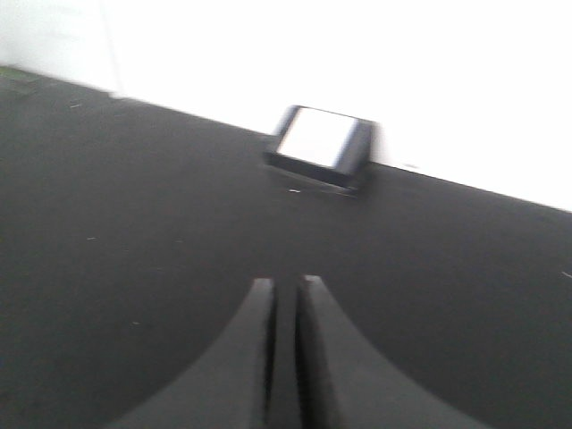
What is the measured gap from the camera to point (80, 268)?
521 millimetres

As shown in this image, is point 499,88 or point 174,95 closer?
point 499,88

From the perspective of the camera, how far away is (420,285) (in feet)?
1.59

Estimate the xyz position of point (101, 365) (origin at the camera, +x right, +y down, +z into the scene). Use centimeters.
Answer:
(-17.1, 15.3, 41.3)

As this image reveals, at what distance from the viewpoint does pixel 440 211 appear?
0.59 metres

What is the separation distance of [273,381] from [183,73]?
0.60 metres

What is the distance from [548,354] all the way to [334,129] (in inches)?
15.44

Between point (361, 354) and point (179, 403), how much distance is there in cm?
3.4

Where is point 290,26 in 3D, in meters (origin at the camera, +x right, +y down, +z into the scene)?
(0.005, -0.254, 0.649)

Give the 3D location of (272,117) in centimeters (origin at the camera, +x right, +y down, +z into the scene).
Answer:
(-2.5, -14.3, 76.6)

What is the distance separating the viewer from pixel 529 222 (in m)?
0.56

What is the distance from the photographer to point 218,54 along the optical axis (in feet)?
2.46

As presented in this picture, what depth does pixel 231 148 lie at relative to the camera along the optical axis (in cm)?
74.9

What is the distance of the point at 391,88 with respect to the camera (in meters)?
0.62

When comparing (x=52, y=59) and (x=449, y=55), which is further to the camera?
(x=52, y=59)

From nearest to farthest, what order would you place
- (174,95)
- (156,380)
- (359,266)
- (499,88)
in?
(156,380) < (359,266) < (499,88) < (174,95)

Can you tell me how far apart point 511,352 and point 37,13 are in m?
1.04

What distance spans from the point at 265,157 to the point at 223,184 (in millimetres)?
82

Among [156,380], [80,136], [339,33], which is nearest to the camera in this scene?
[156,380]

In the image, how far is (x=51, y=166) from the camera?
2.331 feet

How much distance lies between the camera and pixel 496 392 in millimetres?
382

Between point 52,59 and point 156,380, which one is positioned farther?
point 52,59

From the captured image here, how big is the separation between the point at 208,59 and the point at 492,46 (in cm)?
45.3
